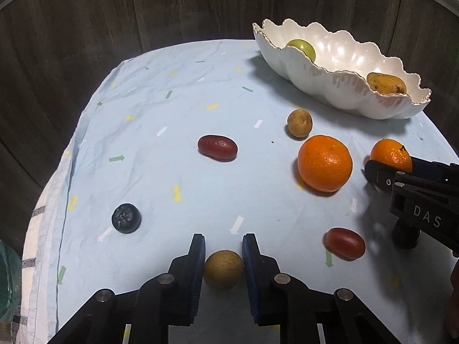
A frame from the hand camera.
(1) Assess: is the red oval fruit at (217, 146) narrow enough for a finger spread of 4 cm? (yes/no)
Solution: Yes.
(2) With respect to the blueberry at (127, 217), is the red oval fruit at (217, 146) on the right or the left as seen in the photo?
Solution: right
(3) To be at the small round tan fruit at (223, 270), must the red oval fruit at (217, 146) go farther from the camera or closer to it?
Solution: closer
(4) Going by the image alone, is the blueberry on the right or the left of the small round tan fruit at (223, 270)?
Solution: left
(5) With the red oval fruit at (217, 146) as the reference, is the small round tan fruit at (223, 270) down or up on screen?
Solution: down
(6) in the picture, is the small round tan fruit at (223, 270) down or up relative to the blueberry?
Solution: down
